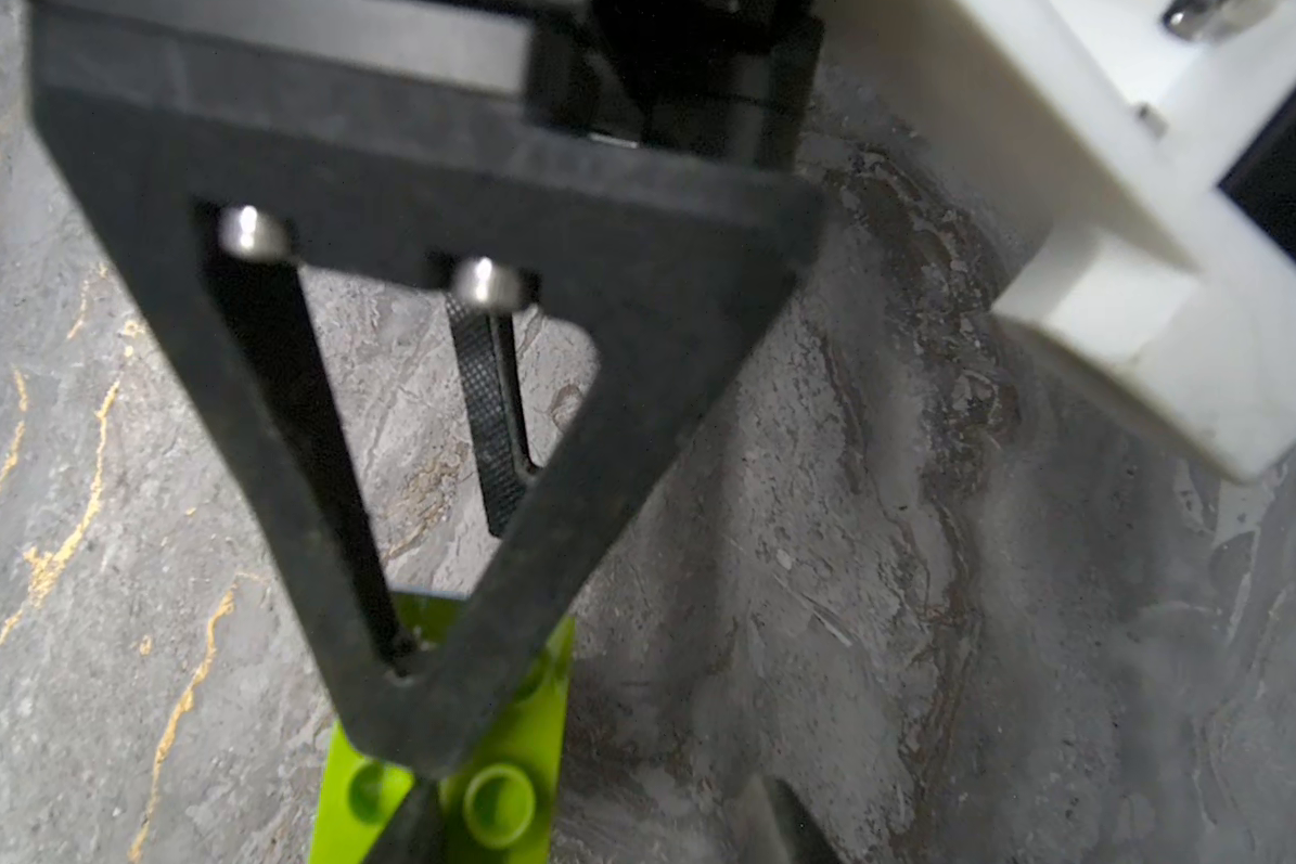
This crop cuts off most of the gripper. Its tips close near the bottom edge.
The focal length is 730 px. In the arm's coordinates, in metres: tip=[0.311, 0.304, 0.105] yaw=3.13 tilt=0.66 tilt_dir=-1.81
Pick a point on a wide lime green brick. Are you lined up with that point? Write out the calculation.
Wide lime green brick: at (503, 794)
Where the gripper would land if lowered vertically: (543, 689)
Error right in the picture ≈ -0.014 m
Error up in the picture ≈ 0.005 m, ignoring height (the point only appears below the landing spot because of the viewpoint)
Picture right, in the arm's axes = (cos(yaw), sin(yaw)) = (cos(3.13), sin(3.13)) = (-1.000, 0.012)
Picture up, in the arm's axes = (-sin(yaw), cos(yaw)) = (-0.012, -1.000)
Move = error right * picture right + error up * picture up = -0.014 * (-1.000, 0.012) + 0.005 * (-0.012, -1.000) = (0.014, -0.005) m
Target = tip + move = (0.311, 0.304) + (0.014, -0.005) = (0.325, 0.299) m
Distance to move = sqrt(0.014^2 + (-0.005)^2) = 0.015 m
Lined up (within 0.02 m)? 0.015 < 0.02, so yes
